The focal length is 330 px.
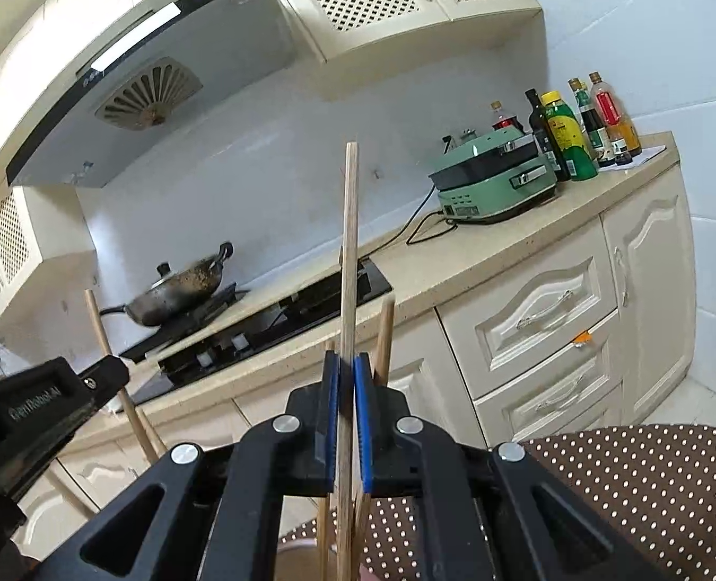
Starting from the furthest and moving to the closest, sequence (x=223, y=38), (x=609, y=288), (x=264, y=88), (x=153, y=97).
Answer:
(x=264, y=88)
(x=153, y=97)
(x=223, y=38)
(x=609, y=288)

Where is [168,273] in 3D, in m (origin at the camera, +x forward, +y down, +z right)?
(0.803, -0.046, -0.530)

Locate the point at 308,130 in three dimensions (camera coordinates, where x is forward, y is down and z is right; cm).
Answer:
(98.3, -53.1, -16.0)

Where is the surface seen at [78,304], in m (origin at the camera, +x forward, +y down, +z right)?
(1.049, 0.074, -1.229)

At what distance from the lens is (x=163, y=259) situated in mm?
1045

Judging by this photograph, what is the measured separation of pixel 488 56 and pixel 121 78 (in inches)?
47.87

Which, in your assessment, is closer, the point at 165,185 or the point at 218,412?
the point at 218,412

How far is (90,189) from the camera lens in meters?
0.950

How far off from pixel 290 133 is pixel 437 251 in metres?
0.653

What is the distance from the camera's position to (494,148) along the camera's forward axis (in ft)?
1.983

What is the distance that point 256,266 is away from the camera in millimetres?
1079

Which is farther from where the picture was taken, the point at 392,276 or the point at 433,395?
the point at 392,276

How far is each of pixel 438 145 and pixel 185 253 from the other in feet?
3.163

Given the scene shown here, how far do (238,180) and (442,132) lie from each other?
0.716 meters

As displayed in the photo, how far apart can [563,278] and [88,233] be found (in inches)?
61.72

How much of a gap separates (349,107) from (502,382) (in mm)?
937

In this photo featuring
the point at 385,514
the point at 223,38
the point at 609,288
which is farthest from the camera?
the point at 223,38

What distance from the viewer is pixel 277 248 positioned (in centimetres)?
106.8

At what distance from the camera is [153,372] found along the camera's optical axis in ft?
2.863

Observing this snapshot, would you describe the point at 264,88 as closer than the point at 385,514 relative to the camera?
No

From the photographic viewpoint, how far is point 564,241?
519 mm

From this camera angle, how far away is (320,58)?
647 millimetres

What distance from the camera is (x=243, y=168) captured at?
0.997 m
